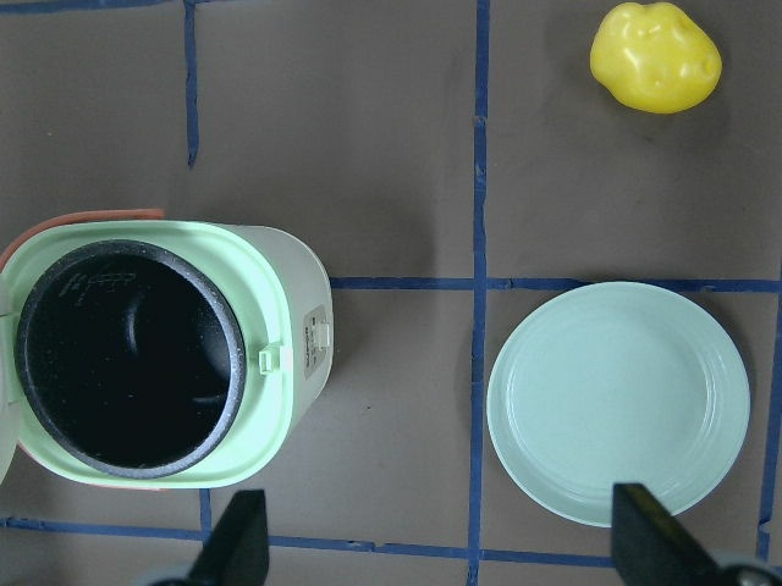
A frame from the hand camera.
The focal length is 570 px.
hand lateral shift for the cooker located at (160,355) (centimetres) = left 19.2
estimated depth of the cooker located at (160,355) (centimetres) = 43.8
